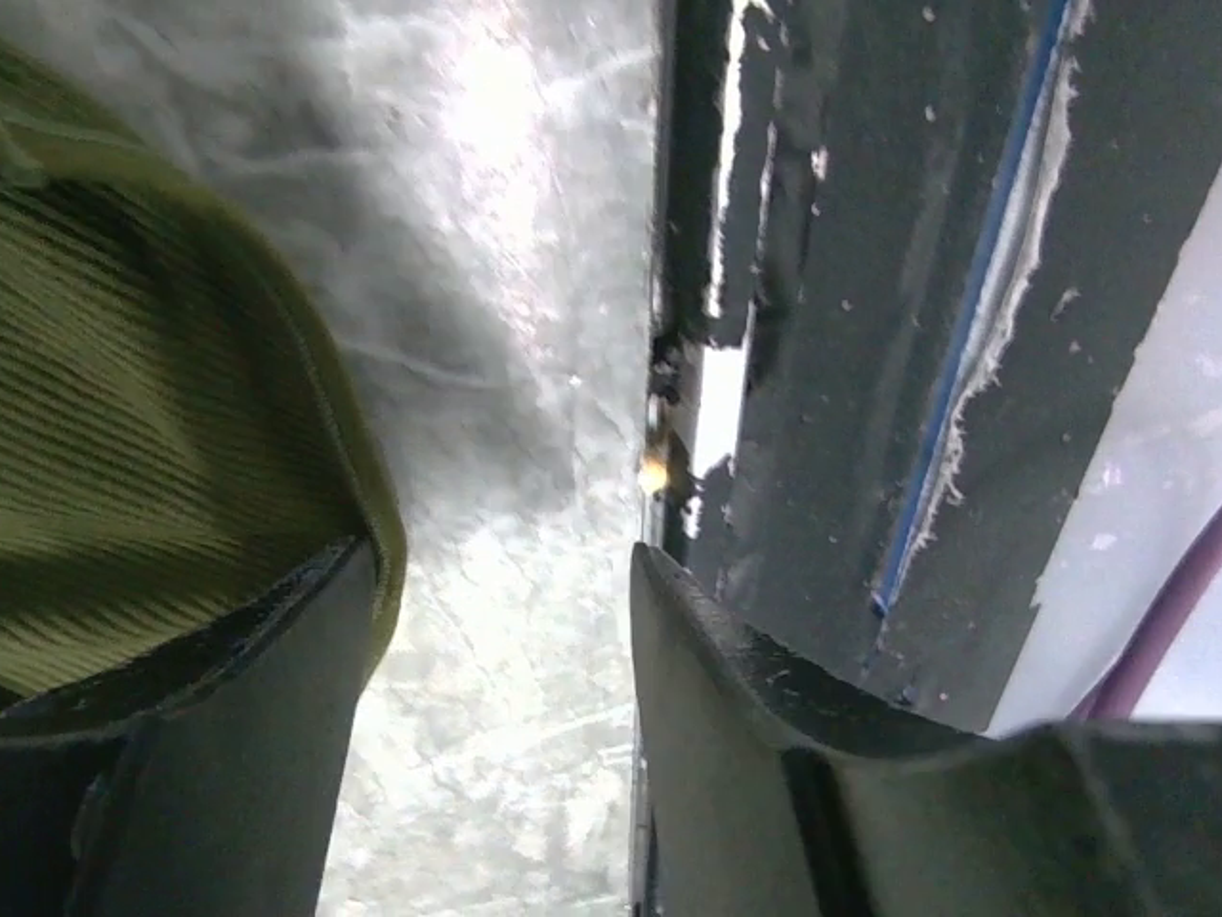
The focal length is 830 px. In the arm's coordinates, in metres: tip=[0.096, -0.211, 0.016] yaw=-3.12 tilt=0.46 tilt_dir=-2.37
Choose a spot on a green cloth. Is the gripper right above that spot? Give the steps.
Green cloth: at (50, 444)
Where the gripper would land: (481, 521)
Offset right in the picture ~ -0.065 m
Offset up in the picture ~ 0.034 m
Picture right, in the arm's axes = (cos(yaw), sin(yaw)) = (cos(-3.12), sin(-3.12)) = (-1.000, -0.022)
Picture up, in the arm's axes = (-sin(yaw), cos(yaw)) = (0.022, -1.000)
Move = offset right * picture right + offset up * picture up = -0.065 * (-1.000, -0.022) + 0.034 * (0.022, -1.000) = (0.066, -0.033) m
Goal = tip + move = (0.096, -0.211) + (0.066, -0.033) = (0.162, -0.244) m
Length of the move = sqrt(0.066**2 + (-0.033)**2) = 0.074 m
Lined up (within 0.02 m)? 0.074 >= 0.02, so no
